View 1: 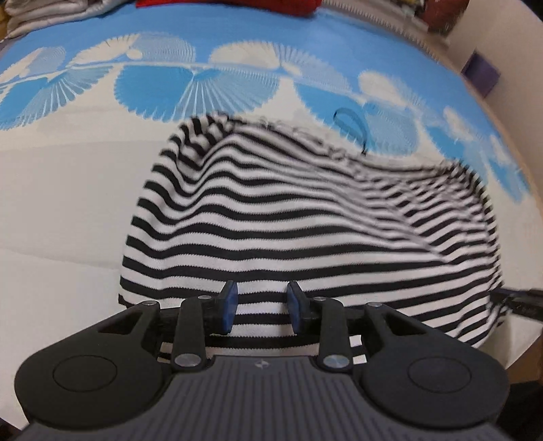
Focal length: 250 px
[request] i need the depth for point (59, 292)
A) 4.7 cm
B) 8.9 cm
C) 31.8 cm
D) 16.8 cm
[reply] D) 16.8 cm
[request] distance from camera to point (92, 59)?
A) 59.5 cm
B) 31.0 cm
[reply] B) 31.0 cm
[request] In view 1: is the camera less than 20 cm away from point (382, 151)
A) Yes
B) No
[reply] B) No
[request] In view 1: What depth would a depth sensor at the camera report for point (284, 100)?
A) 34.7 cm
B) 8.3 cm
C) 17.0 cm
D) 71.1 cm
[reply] A) 34.7 cm
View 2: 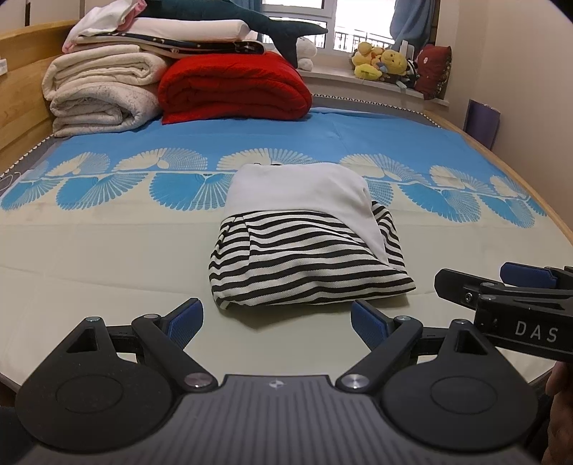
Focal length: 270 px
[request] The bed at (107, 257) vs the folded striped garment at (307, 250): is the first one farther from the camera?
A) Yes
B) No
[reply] A) Yes
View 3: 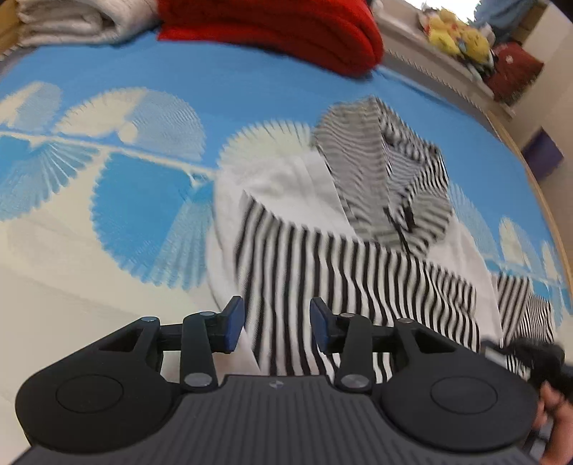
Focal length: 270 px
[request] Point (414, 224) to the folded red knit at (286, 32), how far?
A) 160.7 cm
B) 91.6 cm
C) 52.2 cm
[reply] C) 52.2 cm
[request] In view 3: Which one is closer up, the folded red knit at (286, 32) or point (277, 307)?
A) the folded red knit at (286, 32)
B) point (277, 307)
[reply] B) point (277, 307)
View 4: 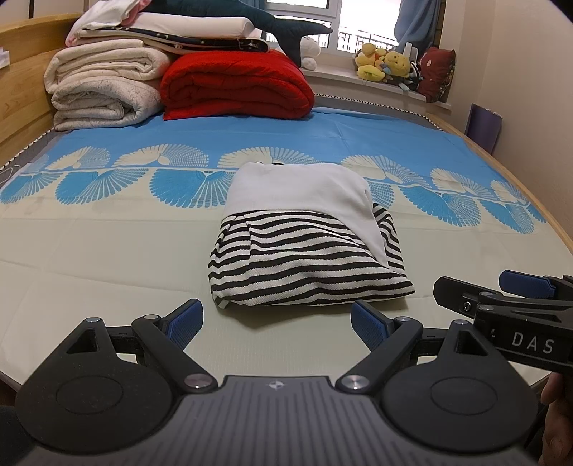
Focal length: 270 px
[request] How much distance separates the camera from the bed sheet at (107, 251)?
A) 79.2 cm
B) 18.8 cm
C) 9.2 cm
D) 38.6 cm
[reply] D) 38.6 cm
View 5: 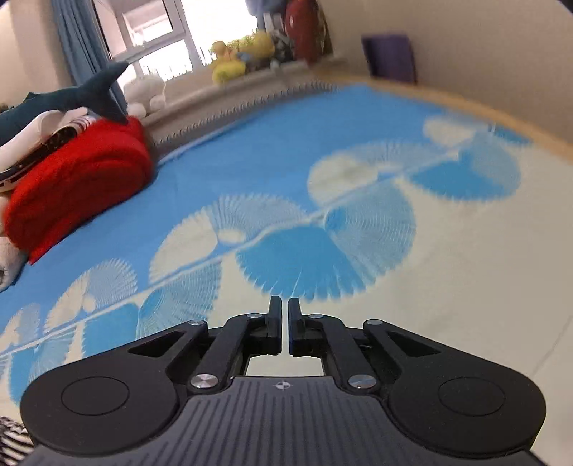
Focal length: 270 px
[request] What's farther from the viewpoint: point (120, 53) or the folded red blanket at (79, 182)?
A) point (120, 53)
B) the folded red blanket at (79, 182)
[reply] A) point (120, 53)
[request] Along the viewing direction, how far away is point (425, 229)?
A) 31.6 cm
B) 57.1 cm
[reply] A) 31.6 cm
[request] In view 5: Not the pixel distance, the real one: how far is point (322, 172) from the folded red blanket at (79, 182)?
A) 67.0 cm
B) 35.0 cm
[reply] A) 67.0 cm
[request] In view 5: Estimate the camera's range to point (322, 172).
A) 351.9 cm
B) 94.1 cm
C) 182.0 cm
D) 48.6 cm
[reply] D) 48.6 cm
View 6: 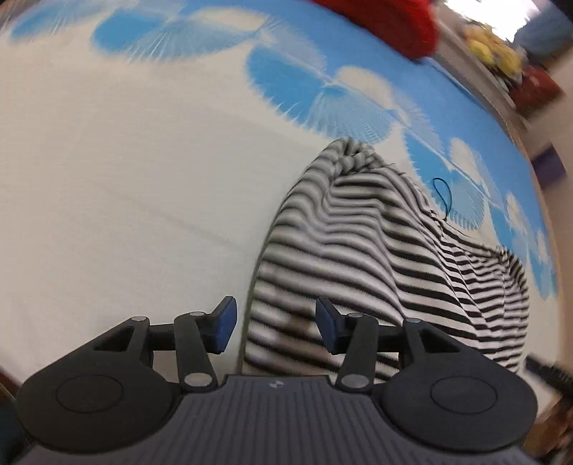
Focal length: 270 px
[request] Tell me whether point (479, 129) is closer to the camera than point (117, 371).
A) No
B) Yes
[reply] A) No
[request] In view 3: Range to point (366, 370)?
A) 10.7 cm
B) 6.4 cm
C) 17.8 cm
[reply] B) 6.4 cm
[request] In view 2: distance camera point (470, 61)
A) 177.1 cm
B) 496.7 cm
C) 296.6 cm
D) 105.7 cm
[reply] D) 105.7 cm
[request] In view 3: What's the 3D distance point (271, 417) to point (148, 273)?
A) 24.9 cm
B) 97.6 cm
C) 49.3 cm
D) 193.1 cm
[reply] A) 24.9 cm
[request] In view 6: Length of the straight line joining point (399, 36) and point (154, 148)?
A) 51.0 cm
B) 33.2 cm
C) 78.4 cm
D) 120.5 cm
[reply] C) 78.4 cm
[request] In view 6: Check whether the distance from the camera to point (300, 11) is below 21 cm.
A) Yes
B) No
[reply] B) No
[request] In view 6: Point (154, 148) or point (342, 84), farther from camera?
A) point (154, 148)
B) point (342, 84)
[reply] B) point (342, 84)
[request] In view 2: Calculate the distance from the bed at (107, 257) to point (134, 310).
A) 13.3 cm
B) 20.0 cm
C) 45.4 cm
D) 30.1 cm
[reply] A) 13.3 cm
